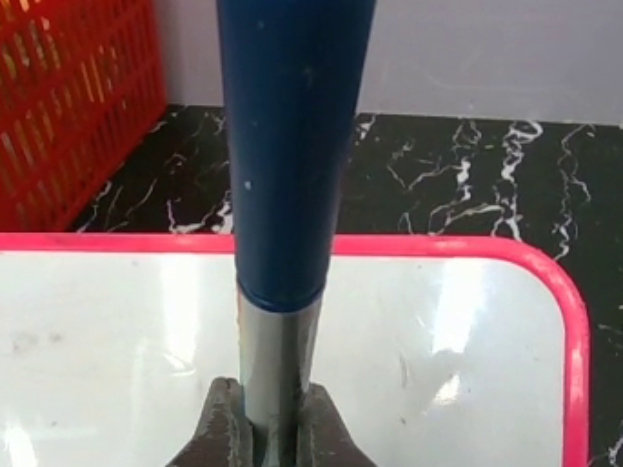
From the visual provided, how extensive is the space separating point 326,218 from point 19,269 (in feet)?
0.60

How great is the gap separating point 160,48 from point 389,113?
22.2cm

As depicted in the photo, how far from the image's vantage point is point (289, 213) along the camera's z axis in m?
0.07

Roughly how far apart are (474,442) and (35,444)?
0.14 metres

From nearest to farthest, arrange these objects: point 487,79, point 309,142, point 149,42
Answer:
point 309,142, point 487,79, point 149,42

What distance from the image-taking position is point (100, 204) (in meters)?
0.59

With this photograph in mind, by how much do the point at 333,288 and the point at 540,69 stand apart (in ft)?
1.45

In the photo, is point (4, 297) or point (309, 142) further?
point (4, 297)

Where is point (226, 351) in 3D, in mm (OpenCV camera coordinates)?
(-26, 36, 214)

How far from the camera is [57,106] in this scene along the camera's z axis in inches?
20.95

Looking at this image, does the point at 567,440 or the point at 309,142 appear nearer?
the point at 309,142

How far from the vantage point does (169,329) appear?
22.0 cm

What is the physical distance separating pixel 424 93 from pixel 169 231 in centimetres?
25.0

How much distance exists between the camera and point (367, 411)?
0.647 feet

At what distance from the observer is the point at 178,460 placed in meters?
0.10

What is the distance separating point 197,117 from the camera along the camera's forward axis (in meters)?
0.70

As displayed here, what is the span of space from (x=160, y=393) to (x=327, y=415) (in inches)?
4.20

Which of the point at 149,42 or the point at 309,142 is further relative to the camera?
the point at 149,42

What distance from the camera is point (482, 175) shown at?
0.56 m

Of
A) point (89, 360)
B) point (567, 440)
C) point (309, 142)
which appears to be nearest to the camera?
point (309, 142)

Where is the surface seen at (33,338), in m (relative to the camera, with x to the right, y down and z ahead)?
(-0.091, 0.034, 0.228)

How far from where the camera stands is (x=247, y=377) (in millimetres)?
104

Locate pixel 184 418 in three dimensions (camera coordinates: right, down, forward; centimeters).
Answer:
(-3.9, 5.6, 21.0)
